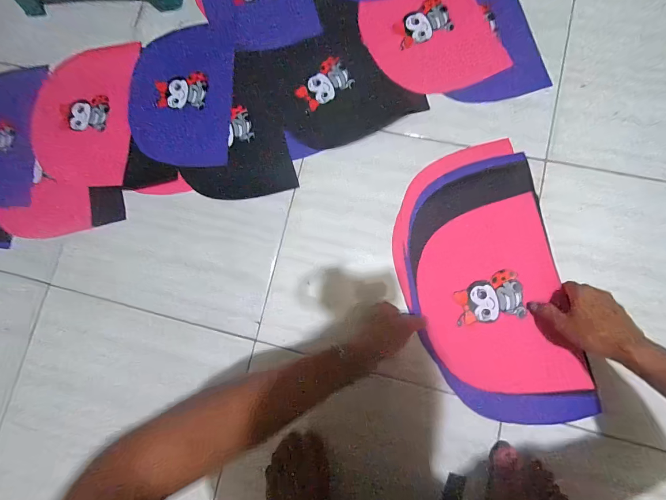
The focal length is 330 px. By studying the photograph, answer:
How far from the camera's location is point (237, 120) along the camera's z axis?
58.2cm

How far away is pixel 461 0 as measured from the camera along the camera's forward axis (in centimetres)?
58.7

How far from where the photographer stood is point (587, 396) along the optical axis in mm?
454

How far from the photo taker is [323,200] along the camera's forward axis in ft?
1.86

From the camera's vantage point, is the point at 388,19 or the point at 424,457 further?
the point at 388,19

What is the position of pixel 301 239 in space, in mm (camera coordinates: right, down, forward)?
(-55, -17, 561)

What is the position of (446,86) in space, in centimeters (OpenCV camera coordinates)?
(20.1, -28.9, 57.7)

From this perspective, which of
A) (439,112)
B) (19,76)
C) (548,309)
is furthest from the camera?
(19,76)

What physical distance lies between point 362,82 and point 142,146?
40.8 centimetres

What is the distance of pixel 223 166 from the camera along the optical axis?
0.58 meters

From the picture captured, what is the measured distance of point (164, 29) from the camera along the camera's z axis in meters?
0.62

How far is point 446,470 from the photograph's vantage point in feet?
1.58

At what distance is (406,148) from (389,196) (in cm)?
8.8

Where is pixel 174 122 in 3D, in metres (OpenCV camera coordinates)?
(-0.289, -0.232, 0.594)

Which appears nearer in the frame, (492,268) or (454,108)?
(492,268)

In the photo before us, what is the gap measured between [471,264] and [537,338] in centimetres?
14.1

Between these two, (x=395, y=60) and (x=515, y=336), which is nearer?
(x=515, y=336)

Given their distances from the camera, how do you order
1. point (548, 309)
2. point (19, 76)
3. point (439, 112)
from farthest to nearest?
point (19, 76) → point (439, 112) → point (548, 309)

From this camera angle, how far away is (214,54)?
61.1 centimetres

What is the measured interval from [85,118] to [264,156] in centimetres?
35.2

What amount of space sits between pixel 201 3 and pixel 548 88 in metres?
0.64

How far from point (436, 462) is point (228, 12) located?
850mm

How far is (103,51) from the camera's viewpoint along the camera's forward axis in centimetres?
59.6
